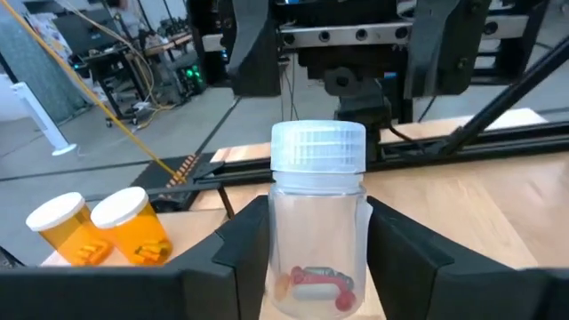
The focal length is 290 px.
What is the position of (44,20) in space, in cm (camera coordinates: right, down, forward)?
(-319.9, -188.2, 375.7)

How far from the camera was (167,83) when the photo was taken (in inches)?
173.12

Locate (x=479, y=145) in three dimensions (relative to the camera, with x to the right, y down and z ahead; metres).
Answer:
(0.352, -0.032, 0.521)

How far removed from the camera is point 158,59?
4.31m

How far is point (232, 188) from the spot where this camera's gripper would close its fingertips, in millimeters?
517

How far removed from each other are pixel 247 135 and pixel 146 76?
2.29 metres

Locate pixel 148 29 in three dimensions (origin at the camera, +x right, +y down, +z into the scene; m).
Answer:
(-2.054, -1.968, 4.224)

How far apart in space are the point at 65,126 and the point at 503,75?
5.69 m

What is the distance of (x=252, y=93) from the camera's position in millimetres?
141

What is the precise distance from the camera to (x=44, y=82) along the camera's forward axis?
4.12m

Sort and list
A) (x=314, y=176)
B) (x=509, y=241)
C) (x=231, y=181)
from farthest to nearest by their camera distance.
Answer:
(x=231, y=181)
(x=509, y=241)
(x=314, y=176)

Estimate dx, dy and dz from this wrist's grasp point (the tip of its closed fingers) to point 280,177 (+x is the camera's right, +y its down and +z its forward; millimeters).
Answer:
(-12, -14, -13)

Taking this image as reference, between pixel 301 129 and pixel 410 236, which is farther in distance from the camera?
pixel 301 129

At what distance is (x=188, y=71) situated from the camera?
4355 millimetres

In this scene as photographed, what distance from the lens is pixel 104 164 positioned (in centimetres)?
300.2

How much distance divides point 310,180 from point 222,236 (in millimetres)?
33

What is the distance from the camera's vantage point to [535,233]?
363 mm

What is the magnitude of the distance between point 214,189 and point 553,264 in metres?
0.55

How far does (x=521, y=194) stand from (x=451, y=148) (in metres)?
0.12

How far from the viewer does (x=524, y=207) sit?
1.316ft

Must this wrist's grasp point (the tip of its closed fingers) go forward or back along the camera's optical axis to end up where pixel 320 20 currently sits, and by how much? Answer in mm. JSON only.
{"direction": "forward", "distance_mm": 54}

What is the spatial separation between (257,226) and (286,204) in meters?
0.01

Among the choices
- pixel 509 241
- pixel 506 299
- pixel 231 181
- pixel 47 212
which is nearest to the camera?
pixel 506 299

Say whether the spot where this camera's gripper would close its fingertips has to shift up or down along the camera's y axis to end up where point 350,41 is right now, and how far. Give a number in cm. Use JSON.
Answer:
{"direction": "up", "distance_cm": 8.7}

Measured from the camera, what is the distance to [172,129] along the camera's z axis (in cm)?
345.0

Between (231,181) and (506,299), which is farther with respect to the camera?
(231,181)

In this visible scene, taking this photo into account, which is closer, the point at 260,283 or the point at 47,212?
the point at 260,283
